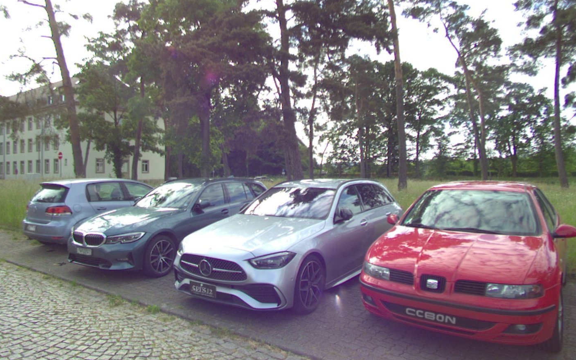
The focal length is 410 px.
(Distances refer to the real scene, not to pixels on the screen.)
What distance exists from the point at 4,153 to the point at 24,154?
8.55 metres

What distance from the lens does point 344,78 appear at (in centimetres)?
1448

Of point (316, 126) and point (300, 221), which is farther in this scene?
point (316, 126)

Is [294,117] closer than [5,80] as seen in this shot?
Yes

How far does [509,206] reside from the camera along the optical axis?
247 inches

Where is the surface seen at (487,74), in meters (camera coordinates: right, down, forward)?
(23.00, -12.00, 50.24)

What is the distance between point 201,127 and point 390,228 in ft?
78.6

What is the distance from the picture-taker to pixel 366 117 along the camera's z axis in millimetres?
50058

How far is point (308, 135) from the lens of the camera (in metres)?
15.8

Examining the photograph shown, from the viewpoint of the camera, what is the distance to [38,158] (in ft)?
201

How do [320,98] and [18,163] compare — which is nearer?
[320,98]

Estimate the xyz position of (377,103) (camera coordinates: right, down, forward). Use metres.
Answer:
(10.80, -9.13, 51.65)

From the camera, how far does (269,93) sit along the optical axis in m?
12.8

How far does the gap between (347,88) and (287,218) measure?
33.9 feet

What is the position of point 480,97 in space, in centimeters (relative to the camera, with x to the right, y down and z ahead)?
(2131, -907, 4831)

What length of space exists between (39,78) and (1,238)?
55.9 feet

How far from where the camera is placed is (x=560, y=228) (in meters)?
4.45

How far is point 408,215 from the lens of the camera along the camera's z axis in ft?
17.1

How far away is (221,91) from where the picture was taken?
2797 cm

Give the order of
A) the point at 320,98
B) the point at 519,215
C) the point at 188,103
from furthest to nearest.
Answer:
the point at 320,98 > the point at 188,103 > the point at 519,215

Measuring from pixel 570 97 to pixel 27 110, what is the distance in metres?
50.6

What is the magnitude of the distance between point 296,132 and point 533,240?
1229 cm

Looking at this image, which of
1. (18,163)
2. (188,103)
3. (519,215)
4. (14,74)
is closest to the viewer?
(519,215)
